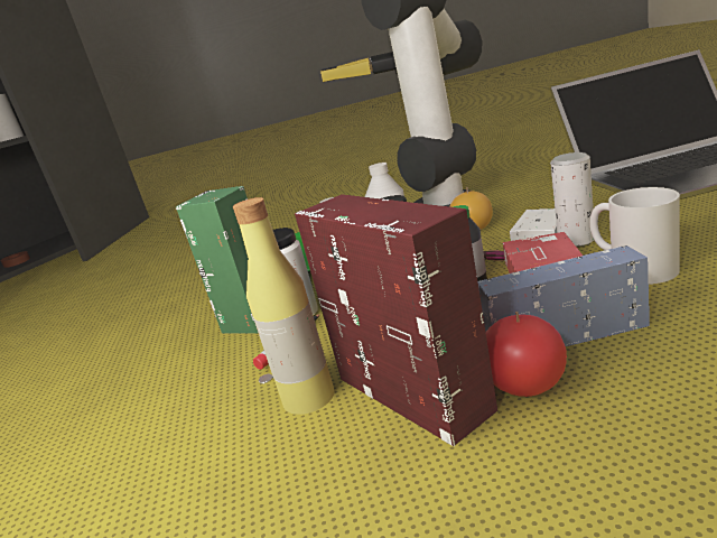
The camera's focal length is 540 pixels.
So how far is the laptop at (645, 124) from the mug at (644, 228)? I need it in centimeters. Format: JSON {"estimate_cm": 58.4}
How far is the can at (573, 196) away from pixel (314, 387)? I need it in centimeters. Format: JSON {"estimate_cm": 47.1}
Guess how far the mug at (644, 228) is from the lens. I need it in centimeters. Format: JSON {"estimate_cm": 64.1}
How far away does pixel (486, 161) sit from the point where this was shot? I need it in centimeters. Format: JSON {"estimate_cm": 142.3}
